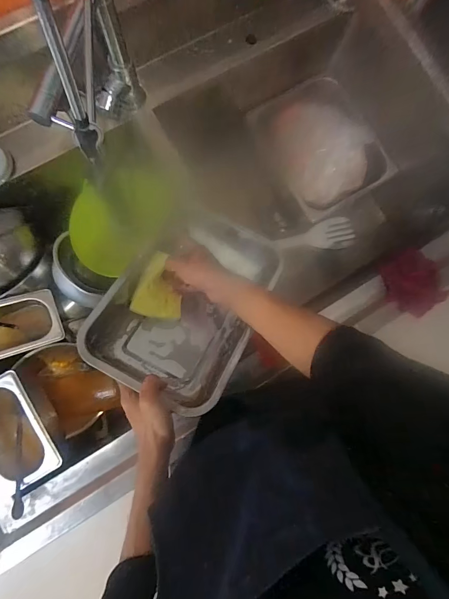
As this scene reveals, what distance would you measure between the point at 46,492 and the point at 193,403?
0.319 meters

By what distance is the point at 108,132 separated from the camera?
2.088 ft

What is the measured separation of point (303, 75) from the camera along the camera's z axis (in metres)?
0.835

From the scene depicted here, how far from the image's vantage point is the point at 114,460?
21.26 inches

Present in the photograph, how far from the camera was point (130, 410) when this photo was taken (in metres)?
0.425

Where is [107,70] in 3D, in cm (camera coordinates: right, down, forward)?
(-20.4, -39.9, 55.6)

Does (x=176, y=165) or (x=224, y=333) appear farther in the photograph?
(x=176, y=165)

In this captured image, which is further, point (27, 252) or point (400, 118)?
point (400, 118)

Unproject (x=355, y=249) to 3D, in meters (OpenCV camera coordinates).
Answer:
(0.442, -0.168, 1.076)

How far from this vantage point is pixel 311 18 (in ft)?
2.127

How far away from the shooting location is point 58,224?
2.290 ft

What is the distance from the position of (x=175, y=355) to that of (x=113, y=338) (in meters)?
0.100

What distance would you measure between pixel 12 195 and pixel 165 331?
415 mm

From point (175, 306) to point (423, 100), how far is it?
2.421 feet

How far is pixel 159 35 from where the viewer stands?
1.985ft

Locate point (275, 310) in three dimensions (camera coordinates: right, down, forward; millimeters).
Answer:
(65, 14, 408)

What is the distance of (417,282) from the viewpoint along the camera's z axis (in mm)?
583

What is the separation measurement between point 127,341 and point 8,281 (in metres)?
0.319

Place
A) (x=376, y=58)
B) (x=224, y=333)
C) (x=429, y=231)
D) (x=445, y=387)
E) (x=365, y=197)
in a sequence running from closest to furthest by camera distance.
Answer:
(x=445, y=387) → (x=224, y=333) → (x=376, y=58) → (x=429, y=231) → (x=365, y=197)

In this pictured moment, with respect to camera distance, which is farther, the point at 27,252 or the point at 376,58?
the point at 376,58

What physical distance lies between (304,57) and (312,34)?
1.85 inches

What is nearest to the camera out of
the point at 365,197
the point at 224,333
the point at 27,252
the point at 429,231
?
the point at 224,333

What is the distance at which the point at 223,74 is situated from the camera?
2.194 ft
